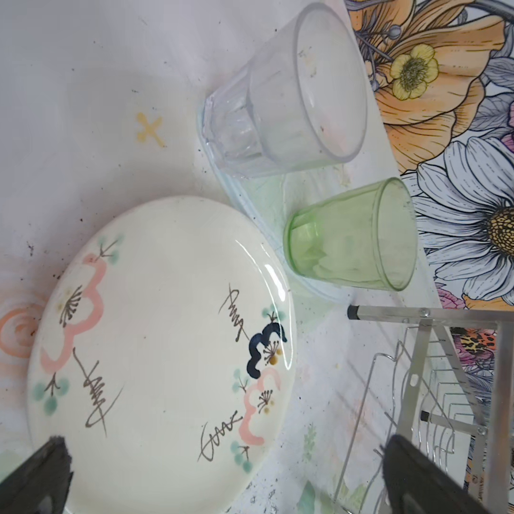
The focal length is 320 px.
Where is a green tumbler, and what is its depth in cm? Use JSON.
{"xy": [349, 236], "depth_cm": 24.0}
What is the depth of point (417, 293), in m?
0.54
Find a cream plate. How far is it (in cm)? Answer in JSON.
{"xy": [162, 369], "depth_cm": 21.2}
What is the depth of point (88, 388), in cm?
17.9
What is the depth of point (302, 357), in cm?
31.9
